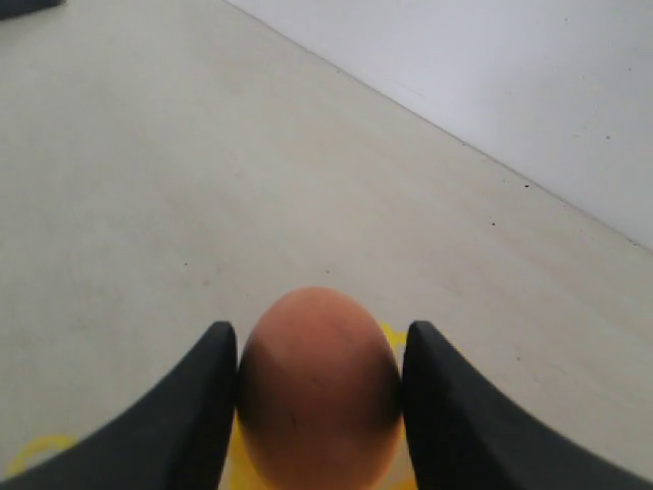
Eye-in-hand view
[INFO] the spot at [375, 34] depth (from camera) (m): 0.398
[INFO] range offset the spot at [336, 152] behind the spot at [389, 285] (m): 0.100
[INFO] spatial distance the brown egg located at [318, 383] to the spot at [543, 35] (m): 0.257
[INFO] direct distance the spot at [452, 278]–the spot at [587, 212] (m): 0.103
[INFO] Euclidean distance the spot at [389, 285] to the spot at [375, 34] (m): 0.235
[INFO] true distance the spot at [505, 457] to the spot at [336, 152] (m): 0.290
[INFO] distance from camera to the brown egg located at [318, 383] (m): 0.095
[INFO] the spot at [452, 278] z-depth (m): 0.250
